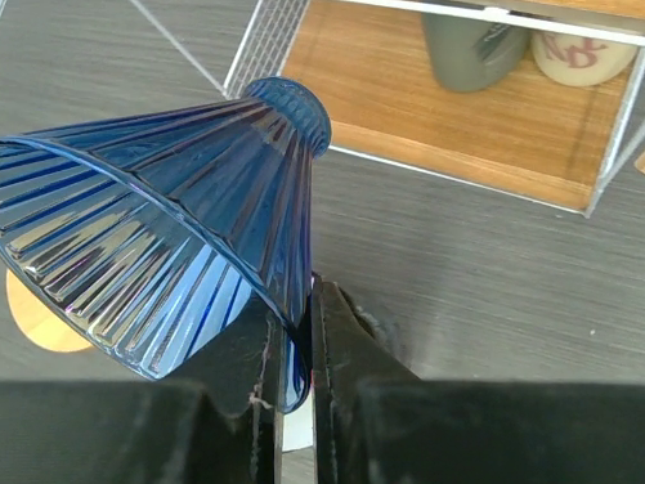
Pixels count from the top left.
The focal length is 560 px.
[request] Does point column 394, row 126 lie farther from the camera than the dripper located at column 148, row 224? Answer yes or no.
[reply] yes
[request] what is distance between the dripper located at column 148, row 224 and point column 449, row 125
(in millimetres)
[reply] 354 millimetres
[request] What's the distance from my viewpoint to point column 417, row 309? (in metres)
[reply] 0.458 metres
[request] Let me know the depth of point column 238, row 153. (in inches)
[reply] 5.0 inches
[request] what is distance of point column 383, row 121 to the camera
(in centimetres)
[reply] 48.4 centimetres
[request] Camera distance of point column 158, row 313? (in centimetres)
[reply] 16.6 centimetres
